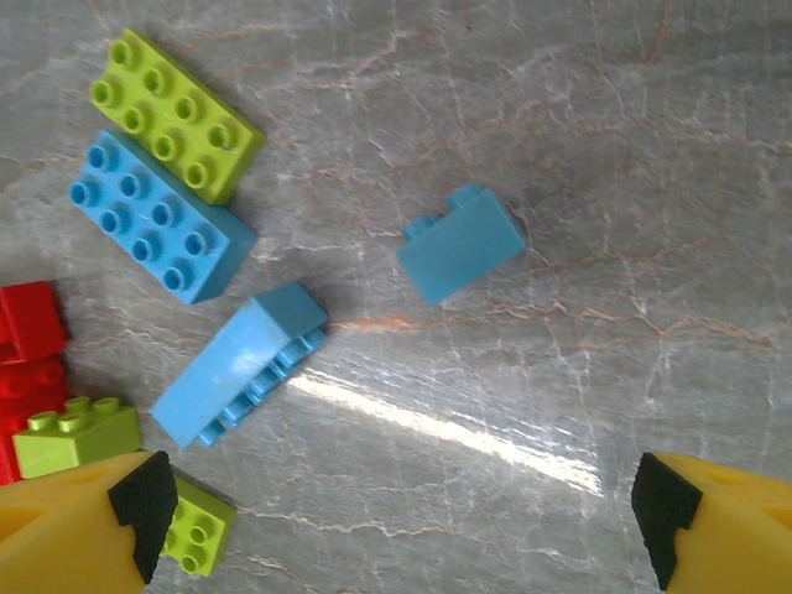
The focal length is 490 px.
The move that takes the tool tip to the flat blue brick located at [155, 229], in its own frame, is 89 mm left, 17 mm up and 98 mm forward.
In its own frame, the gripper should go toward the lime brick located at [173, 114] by 81 mm left and 55 mm up.
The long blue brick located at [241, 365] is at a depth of 159 mm.
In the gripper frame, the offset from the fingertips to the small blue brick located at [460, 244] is 16 mm right, 26 mm up and 57 mm forward.
